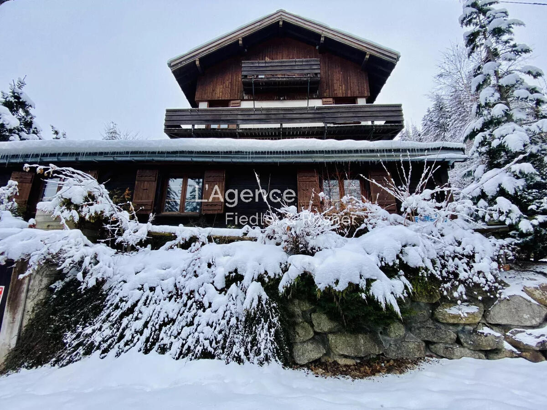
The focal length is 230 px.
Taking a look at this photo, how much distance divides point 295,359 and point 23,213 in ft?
27.8

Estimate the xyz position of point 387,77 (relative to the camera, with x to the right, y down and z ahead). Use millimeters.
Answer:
(5146, -5786, 10633)

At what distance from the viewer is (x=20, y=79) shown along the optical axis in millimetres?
14852

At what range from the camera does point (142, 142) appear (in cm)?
663

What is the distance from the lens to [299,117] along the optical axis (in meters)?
9.02

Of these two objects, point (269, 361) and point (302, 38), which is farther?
point (302, 38)

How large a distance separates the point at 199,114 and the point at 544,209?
33.0 ft

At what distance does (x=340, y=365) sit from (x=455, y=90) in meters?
17.5

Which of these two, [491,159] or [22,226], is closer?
[22,226]

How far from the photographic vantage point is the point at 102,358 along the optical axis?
301 cm

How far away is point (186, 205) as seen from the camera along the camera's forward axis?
7.41m

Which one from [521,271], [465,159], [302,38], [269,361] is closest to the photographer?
[269,361]

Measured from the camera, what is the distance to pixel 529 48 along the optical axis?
23.2 feet

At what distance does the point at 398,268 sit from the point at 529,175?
16.4 ft

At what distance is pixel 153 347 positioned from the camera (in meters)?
3.13

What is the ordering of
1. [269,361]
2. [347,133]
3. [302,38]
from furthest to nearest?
1. [302,38]
2. [347,133]
3. [269,361]

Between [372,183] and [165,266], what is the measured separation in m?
6.00

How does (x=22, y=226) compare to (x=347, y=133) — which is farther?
(x=347, y=133)

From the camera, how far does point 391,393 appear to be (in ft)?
8.29

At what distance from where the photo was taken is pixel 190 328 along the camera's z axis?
3211mm

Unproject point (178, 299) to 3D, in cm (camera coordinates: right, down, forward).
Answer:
(-137, 137, 340)

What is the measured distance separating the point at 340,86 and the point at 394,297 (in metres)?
9.90

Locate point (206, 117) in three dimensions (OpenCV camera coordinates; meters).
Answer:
(-2.61, -3.39, 9.13)
